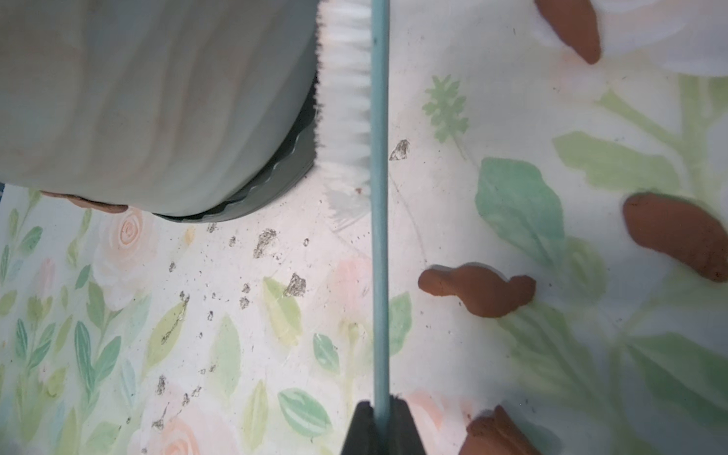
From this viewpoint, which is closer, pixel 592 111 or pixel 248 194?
pixel 592 111

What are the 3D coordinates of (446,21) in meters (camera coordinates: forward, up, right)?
(0.178, 0.105, 0.045)

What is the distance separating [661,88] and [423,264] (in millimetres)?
117

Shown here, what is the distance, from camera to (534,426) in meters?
0.130

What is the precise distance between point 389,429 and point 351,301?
0.314ft

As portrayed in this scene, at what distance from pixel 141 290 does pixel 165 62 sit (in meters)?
0.195

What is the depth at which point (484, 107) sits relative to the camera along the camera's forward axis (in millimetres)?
160

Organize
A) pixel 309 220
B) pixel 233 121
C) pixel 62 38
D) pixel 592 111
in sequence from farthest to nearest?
pixel 309 220 → pixel 233 121 → pixel 592 111 → pixel 62 38

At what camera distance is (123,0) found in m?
0.120

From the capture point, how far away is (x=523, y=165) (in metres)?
0.147

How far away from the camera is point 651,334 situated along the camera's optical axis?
0.117 meters

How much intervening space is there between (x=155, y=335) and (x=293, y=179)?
157 millimetres

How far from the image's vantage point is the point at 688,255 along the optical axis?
11.6cm

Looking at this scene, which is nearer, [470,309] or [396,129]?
[470,309]

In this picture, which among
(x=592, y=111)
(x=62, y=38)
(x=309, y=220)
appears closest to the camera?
(x=62, y=38)

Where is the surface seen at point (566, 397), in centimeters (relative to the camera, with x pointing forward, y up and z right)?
(12.6, -6.1, 7.8)

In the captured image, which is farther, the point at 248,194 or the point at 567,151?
the point at 248,194

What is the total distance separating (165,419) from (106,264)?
147 mm

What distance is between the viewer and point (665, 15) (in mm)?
131

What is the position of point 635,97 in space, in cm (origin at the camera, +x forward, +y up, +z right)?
(13.1, 4.9, 11.1)

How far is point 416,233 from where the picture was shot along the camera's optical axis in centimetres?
16.5

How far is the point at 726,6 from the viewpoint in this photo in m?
0.122

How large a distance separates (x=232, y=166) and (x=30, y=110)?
0.265 feet
